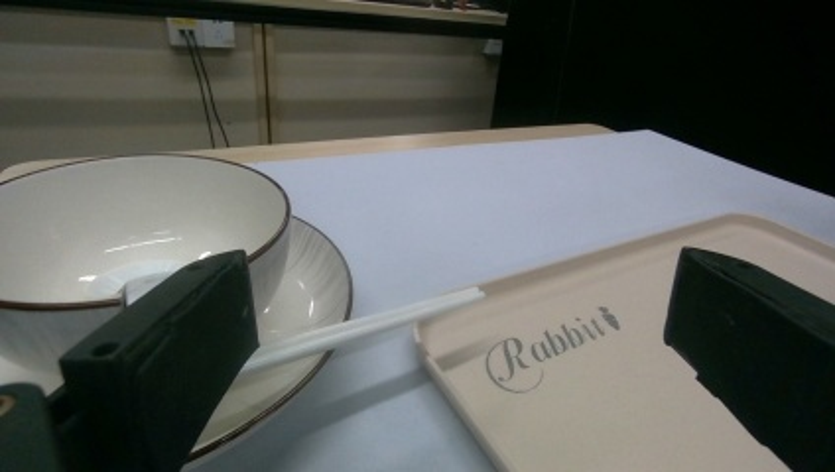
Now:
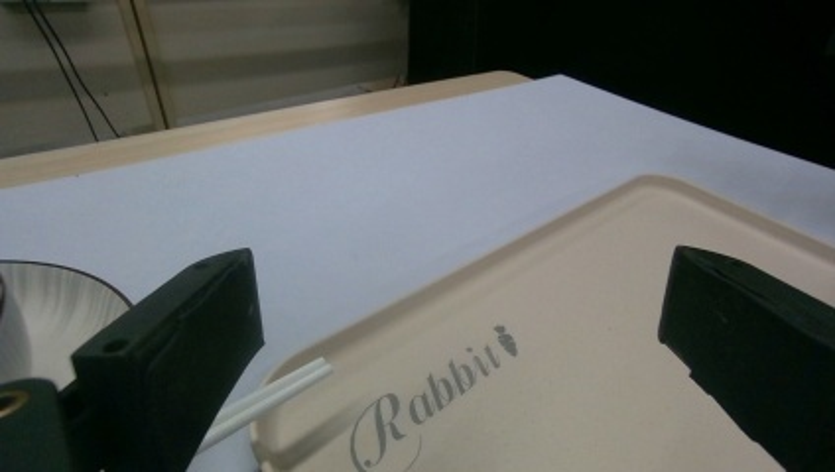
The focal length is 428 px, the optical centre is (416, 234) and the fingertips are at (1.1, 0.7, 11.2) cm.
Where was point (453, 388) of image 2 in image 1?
[566, 343]
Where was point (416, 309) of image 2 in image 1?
[532, 284]
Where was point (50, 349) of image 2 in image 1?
[288, 274]
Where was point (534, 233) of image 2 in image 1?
[632, 243]
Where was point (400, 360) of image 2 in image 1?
[521, 317]
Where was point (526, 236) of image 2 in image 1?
[625, 244]
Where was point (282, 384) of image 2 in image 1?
[449, 296]
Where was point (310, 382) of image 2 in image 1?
[466, 302]
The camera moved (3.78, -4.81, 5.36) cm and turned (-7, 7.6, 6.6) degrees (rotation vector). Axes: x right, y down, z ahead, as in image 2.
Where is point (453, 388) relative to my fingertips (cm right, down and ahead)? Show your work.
Same point in image 1: (566, 343)
Lens distortion: small
Corrected for the turn = (566, 343) rotated by (7, -7.6, -6.6) degrees = (510, 272)
Parallax in y = 272 - 388 = -116 px
Pixels from centre = 272 - 234 = 38 px
Depth = (focal length * move down - pixels from centre * move ahead) / parallax = (428 * (-4.81) - 38 * 5.36) / (-116) = (-2058.68 - 203.68) / (-116) = -2262.36 / (-116) = 19.5 cm
Right of the camera = (x - centre x) * depth / focal length = (453 - 416) * 19.5 / 428 = 1.7 cm
Down from the camera = (y - centre y) * depth / focal length = (388 - 234) * 19.5 / 428 = 7.0 cm
From the fingertips = (right, down, depth) - fingertips = (1.7, 7.0, 19.5) - (1.1, 0.7, 11.2) = (0.6, 6.3, 8.3) cm
Would the fingertips close on that exact spot? no
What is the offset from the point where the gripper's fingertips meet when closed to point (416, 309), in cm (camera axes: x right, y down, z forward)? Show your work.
Same point in image 1: (532, 284)
Lens distortion: small
Corrected for the turn = (532, 284) rotated by (7, -7.6, -6.6) degrees = (474, 221)
Parallax in y = 221 - 309 = -88 px
Pixels from centre = 221 - 234 = -13 px
Depth = (focal length * move down - pixels from centre * move ahead) / parallax = (428 * (-4.81) - (-13) * 5.36) / (-88) = (-2058.68 - (-69.68)) / (-88) = -1989 / (-88) = 22.6 cm
Right of the camera = (x - centre x) * depth / focal length = (416 - 416) * 22.6 / 428 = 0.0 cm
Down from the camera = (y - centre y) * depth / focal length = (309 - 234) * 22.6 / 428 = 4.0 cm
From the fingertips = (right, down, depth) - fingertips = (0.0, 4.0, 22.6) - (1.1, 0.7, 11.2) = (-1.1, 3.3, 11.4) cm
Would the fingertips close on that exact spot? no
